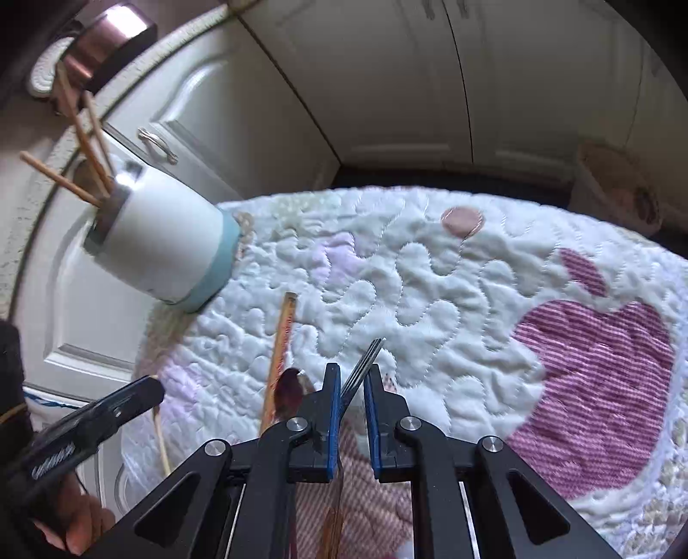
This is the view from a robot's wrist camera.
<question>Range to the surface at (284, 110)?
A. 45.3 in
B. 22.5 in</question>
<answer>B</answer>
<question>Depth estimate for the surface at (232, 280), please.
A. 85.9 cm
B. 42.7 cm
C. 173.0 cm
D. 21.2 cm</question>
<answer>D</answer>
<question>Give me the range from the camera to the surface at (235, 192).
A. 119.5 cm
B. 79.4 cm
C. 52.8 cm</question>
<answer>C</answer>
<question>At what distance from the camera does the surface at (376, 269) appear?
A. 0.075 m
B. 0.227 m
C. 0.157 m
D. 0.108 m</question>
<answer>C</answer>
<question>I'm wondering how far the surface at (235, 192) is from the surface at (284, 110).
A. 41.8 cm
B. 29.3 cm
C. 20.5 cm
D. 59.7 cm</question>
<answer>B</answer>
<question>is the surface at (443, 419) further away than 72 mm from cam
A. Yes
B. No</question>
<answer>A</answer>
